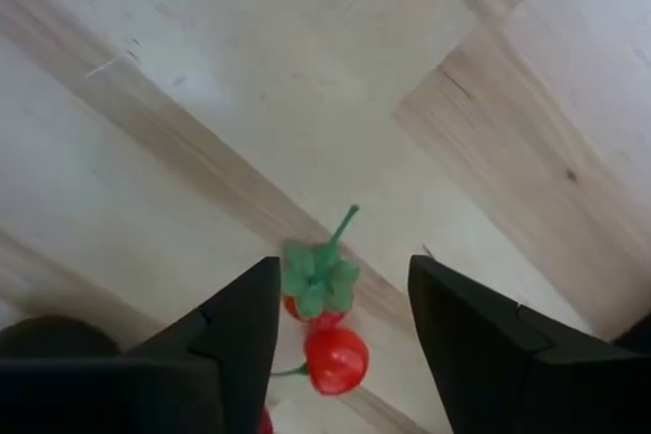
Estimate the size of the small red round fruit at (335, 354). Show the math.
Physical size ≈ 2.4 cm
Endpoints: (330, 328), (344, 392)
Apparent size = √((344 − 330)² + (392 − 328)²) = 66 px
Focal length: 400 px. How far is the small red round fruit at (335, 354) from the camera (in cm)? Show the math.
Distance = focal length × physical size ÷ apparent size = 400 × 2.4 ÷ 66 = 14.5 cm
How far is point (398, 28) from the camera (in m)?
0.12
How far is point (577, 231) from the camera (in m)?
0.16
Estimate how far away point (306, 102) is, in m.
0.13
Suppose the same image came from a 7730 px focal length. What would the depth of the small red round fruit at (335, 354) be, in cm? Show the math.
Distance = focal length × physical size ÷ apparent size = 7730 × 2.4 ÷ 66 = 281.1 cm
